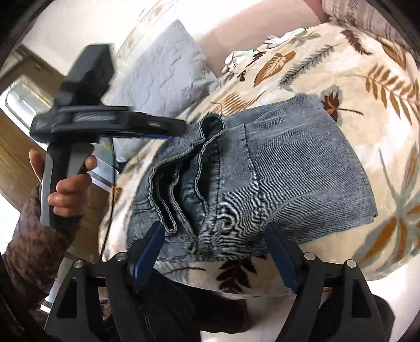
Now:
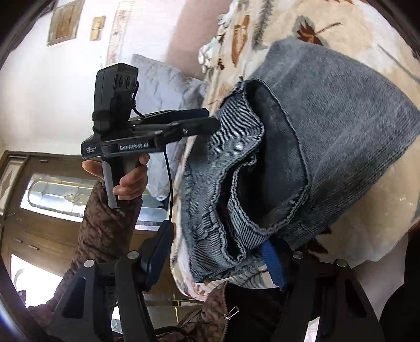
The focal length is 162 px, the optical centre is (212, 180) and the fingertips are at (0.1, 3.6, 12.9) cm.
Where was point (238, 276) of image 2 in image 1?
[166, 264]
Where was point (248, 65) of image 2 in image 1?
[266, 94]
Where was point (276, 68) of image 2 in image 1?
[290, 115]
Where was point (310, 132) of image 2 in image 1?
[287, 178]
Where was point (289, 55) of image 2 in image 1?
[306, 112]
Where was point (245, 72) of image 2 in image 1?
[259, 98]
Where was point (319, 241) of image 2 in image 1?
[252, 262]
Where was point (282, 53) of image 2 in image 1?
[302, 106]
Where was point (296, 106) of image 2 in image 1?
[286, 153]
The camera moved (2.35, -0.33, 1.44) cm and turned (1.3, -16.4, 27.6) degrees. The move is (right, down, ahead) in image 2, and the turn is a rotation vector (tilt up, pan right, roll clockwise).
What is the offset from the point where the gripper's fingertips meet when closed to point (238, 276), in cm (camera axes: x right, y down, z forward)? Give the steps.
Same point in image 1: (166, 264)
Lens distortion: too large to triangulate
Estimated depth ≈ 23.1 cm
Right of the camera ≈ 4.2 cm
Down from the camera ≈ 16.0 cm
From the fingertips = (right, down, depth) − fingertips = (4.2, 16.0, 23.1) − (0.1, 3.6, 12.9) = (4.1, 12.4, 10.2) cm
Would closing now pinch that exact spot? no
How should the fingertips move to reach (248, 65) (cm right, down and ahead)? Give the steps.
Same point in image 1: (266, 94)
Lens distortion: too large to triangulate
Estimated depth ≈ 21.9 cm
Right of the camera ≈ 6.2 cm
Down from the camera ≈ -19.5 cm
From the fingertips = (right, down, depth) − fingertips = (6.2, -19.5, 21.9) − (0.1, 3.6, 12.9) = (6.1, -23.1, 9.0) cm
Would closing now pinch that exact spot? no
